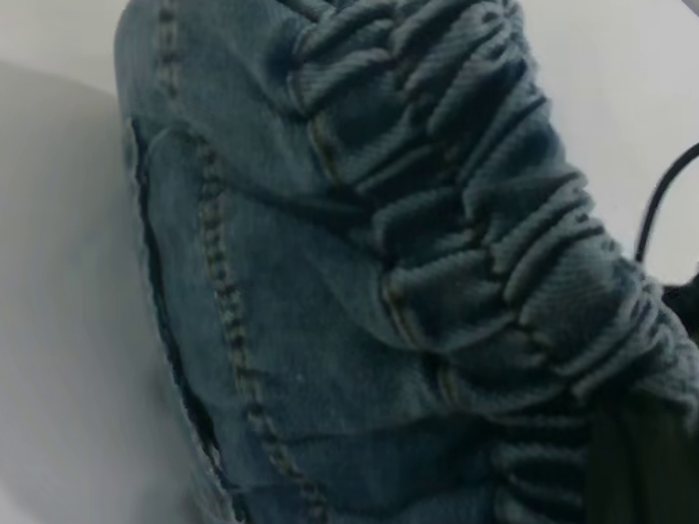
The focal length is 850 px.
[request] Which would the camera see as farther away: point (81, 333) or point (656, 63)?
[reply] Point (656, 63)
[request] From where this photo was taken, how far away is point (140, 435), in cm? No need to be exact.
[reply] 32 cm
[request] Report the depth value at point (150, 373). Measure in cm. No need to be exact.
[reply] 32 cm
[request] Compute the norm of the vector from point (17, 379) to point (150, 373). Measure in cm. No need to be exact.
[reply] 5 cm
[request] how much deeper in the frame is point (71, 453) than point (634, 509)
Measure in cm. No need to be exact.
[reply] 21 cm
[request] What's the z-distance of point (17, 379) from the camera, in cm? No need to be exact.
[reply] 30 cm
